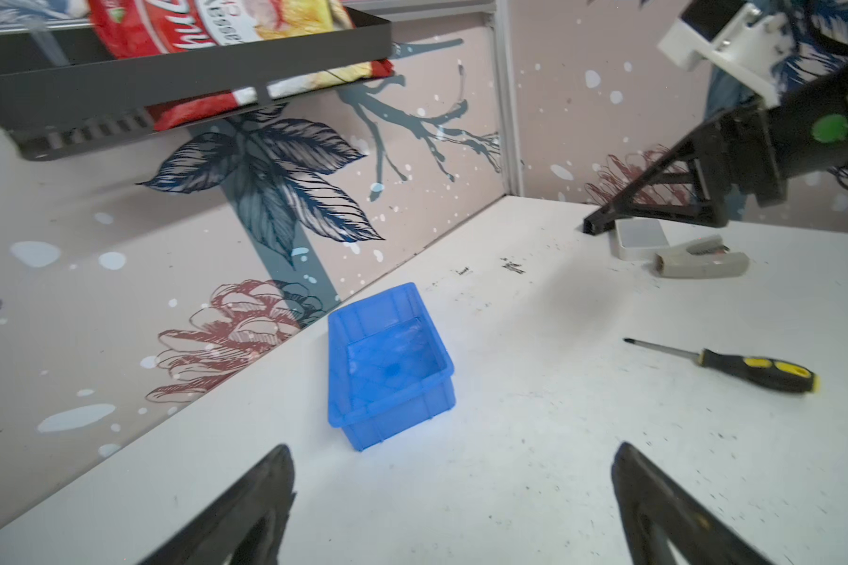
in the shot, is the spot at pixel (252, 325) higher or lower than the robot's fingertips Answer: Higher.
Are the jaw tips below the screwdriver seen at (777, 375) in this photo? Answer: Yes.
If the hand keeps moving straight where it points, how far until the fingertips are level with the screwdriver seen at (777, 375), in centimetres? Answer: 16.0 cm.
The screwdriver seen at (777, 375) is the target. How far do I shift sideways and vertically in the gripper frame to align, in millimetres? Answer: 302 mm right and 120 mm down.
